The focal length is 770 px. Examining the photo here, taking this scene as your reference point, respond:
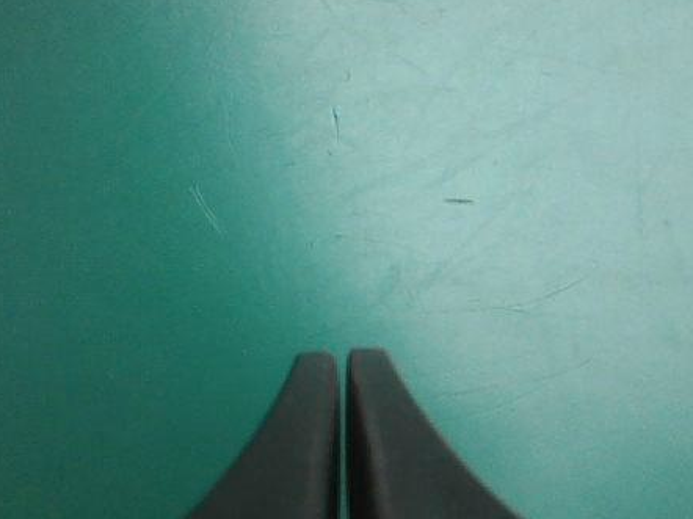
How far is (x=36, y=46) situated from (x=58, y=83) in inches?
0.63

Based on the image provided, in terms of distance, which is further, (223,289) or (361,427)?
(223,289)

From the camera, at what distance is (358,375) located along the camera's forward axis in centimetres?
10.8

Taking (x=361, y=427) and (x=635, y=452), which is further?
(x=635, y=452)

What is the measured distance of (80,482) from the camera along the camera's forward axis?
0.841 ft

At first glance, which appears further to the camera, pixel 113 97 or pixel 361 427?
pixel 113 97

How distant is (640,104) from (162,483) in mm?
202

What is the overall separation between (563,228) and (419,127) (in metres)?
0.059

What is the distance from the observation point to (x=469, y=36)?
0.267 meters

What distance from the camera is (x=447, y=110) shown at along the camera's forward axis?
26.4 cm

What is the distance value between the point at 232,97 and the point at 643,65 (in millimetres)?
142

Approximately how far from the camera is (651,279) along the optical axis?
25.9 cm

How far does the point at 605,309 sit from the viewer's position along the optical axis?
0.847ft

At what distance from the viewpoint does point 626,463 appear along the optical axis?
255 millimetres

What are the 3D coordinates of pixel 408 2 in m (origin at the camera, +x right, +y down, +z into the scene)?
(0.022, -0.090, 0.267)

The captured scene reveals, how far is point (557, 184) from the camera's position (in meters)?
0.262

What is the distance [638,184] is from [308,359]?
18.5 centimetres

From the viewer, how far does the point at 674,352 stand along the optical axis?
0.257 meters

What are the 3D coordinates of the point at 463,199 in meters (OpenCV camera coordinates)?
(0.039, -0.020, 0.262)

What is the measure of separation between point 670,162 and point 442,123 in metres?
0.077

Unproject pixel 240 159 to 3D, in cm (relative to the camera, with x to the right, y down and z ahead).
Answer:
(-3.6, -3.4, 26.3)
